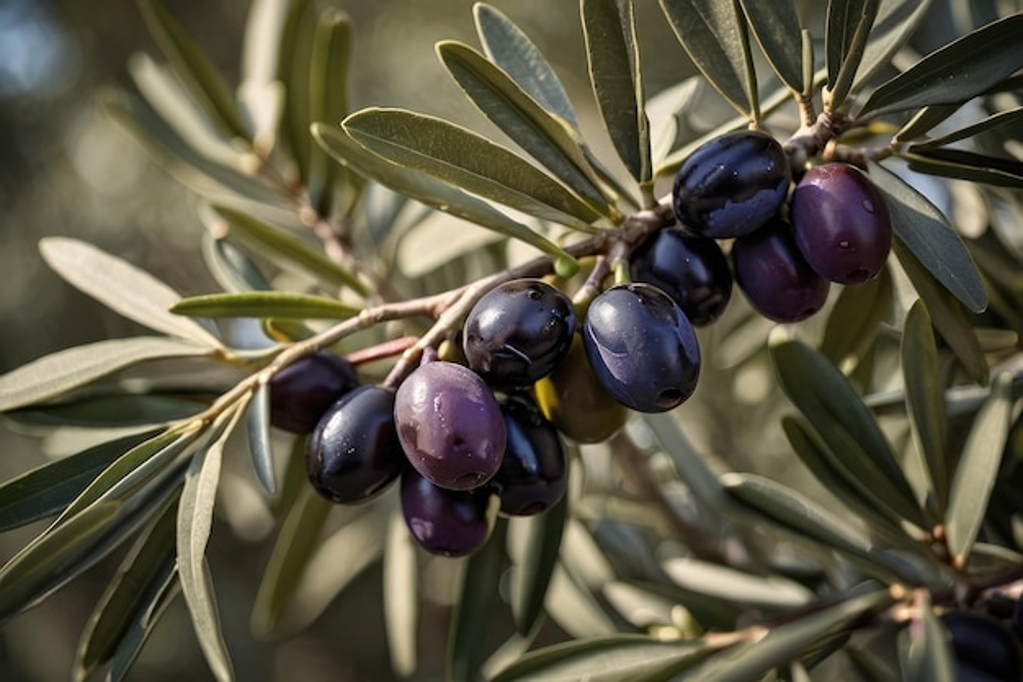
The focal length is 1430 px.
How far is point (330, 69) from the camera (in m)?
0.33
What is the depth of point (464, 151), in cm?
23.5
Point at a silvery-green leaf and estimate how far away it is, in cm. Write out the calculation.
Pixel: (121, 288)
Edges: (41, 241), (221, 345)
Apparent span = √((221 − 41)² + (345 − 241)²) = 208 px
Real span ≈ 4.1 cm
Distance = focal length × real span / apparent span = 1430 × 4.1 / 208 = 28.2 cm
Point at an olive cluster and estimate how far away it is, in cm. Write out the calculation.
Pixel: (781, 221)
Edges: (679, 170), (880, 270)
Apparent span = √((880 − 679)² + (270 − 170)²) = 225 px
Real span ≈ 3.6 cm
Distance = focal length × real span / apparent span = 1430 × 3.6 / 225 = 22.9 cm
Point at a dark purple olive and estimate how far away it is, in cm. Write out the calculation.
Pixel: (450, 426)
Edges: (422, 365), (477, 486)
Apparent span = √((477 − 422)² + (486 − 365)²) = 133 px
Real span ≈ 2.1 cm
Distance = focal length × real span / apparent span = 1430 × 2.1 / 133 = 22.6 cm
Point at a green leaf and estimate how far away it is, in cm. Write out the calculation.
Pixel: (427, 188)
Edges: (312, 133), (567, 254)
Apparent span = √((567 − 312)² + (254 − 133)²) = 282 px
Real span ≈ 5.0 cm
Distance = focal length × real span / apparent span = 1430 × 5.0 / 282 = 25.4 cm
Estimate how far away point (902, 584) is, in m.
0.28
